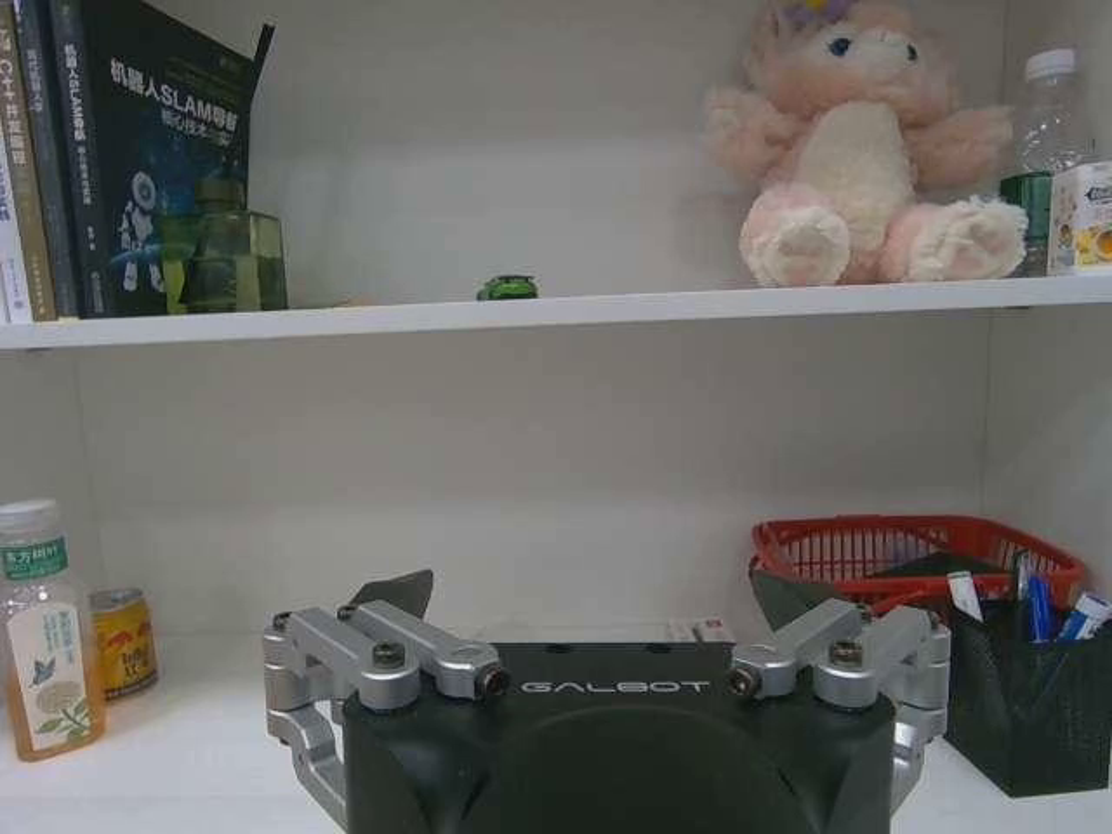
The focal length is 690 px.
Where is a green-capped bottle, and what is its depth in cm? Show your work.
Location: (44, 635)
Endpoints: (29, 500), (62, 751)
Apparent size = sqrt((62 - 29)**2 + (751 - 500)**2) = 253 px
True size ~ 20.7 cm
Depth = focal length * true size / apparent size = 690 * 20.7 / 253 = 56.5 cm
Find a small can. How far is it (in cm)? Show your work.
Location: (122, 642)
Endpoints: (118, 590), (131, 693)
Apparent size = sqrt((131 - 118)**2 + (693 - 590)**2) = 104 px
True size ~ 9.7 cm
Depth = focal length * true size / apparent size = 690 * 9.7 / 104 = 64.4 cm
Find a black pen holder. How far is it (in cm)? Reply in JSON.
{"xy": [1025, 704], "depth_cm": 45.3}
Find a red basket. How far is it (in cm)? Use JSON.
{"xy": [913, 548], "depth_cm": 71.5}
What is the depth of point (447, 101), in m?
0.677
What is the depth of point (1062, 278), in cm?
45.1
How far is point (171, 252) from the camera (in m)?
0.589
